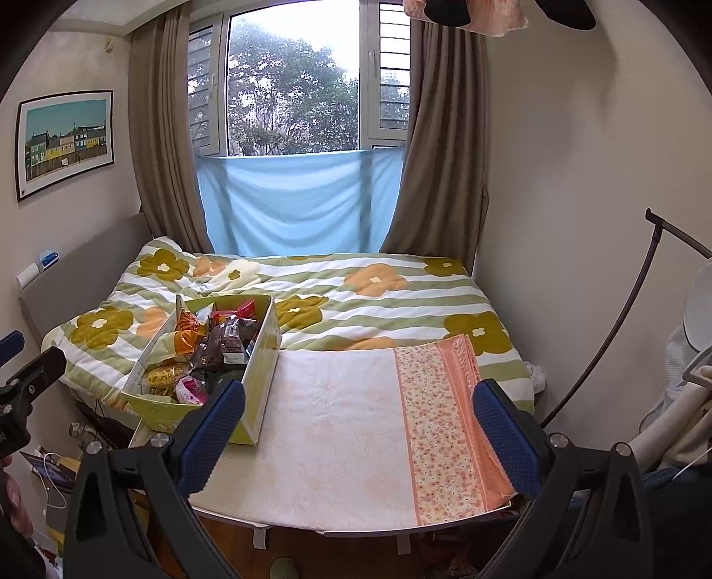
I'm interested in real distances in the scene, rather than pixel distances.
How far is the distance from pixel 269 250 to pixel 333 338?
1.089m

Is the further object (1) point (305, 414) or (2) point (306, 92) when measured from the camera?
(2) point (306, 92)

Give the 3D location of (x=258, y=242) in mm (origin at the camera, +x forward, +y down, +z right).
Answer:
(1716, -414, -656)

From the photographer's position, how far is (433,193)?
55.65 inches

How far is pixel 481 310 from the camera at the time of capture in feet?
3.407

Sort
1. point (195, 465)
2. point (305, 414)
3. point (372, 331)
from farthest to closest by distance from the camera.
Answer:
point (372, 331) > point (305, 414) > point (195, 465)

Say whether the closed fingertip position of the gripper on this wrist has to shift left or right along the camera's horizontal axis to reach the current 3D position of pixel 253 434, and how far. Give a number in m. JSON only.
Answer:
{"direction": "left", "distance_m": 0.172}

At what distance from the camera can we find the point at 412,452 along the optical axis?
15.89 inches

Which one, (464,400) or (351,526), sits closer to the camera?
(351,526)

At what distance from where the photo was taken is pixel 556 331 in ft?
2.628

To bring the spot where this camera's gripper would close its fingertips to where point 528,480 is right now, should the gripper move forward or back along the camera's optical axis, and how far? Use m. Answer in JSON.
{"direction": "back", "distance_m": 0.066}

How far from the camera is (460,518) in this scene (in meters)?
0.291

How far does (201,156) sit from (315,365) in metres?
1.623

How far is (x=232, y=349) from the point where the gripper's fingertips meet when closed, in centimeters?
36.2

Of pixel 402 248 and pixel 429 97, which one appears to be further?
pixel 402 248

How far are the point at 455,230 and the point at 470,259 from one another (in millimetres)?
191

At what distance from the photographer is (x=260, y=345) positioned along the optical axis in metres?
0.453

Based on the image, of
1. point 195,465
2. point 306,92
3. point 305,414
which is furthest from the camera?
point 306,92

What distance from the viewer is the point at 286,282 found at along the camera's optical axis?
4.205 ft

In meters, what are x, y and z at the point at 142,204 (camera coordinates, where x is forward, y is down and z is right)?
(1.275, -0.649, -1.388)

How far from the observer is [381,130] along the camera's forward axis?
4.533ft

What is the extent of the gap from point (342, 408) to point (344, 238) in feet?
4.567

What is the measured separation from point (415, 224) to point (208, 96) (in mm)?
1601

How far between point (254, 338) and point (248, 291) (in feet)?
2.613

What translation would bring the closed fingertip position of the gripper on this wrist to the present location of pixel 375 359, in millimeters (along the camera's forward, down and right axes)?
(475, 86, 40)

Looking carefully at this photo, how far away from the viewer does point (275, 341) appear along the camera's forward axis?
0.556m

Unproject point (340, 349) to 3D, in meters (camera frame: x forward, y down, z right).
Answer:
(0.894, 0.148, -0.053)
